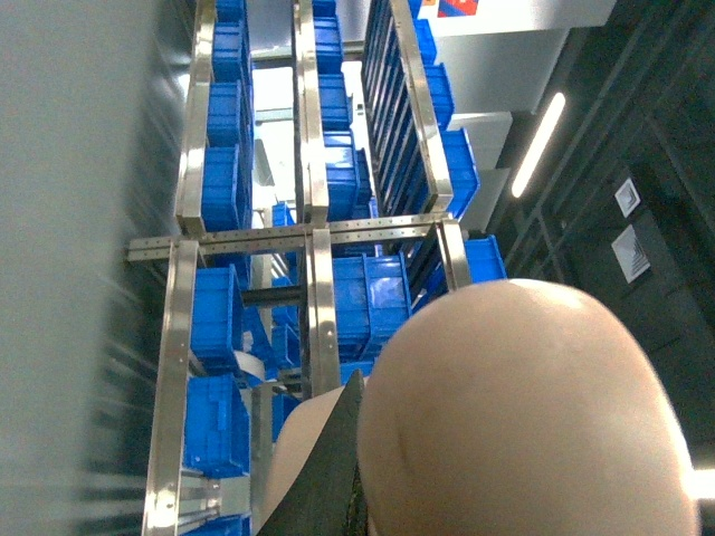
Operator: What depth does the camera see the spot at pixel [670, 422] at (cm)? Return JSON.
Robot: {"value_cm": 7.3}
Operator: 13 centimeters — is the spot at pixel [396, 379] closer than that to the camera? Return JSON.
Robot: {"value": true}
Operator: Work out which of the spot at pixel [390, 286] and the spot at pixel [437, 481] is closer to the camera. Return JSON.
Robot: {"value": "spot at pixel [437, 481]"}
